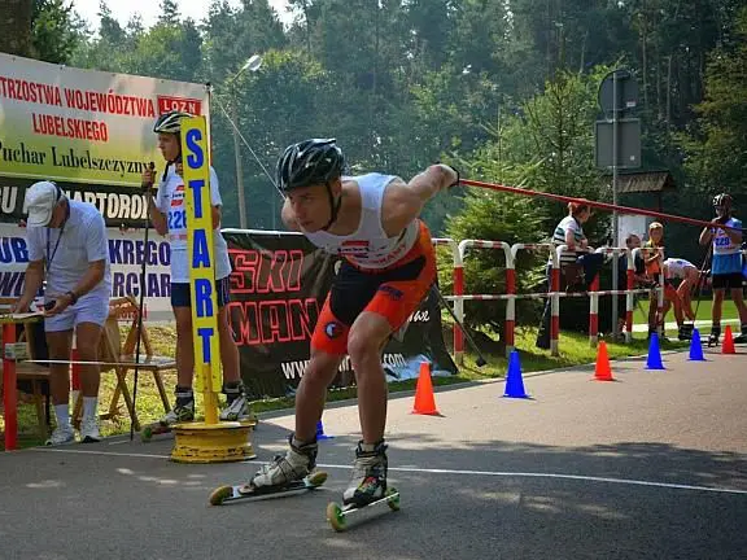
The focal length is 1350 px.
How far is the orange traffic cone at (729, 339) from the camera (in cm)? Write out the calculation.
Endpoints: (728, 324), (728, 354)
Physical size ≈ 39.2 cm
Size in the image = 354 - 324 = 30 px
Distance = focal length × physical size / size in the image = 1350 × 39.2 / 30 = 1764.0 cm
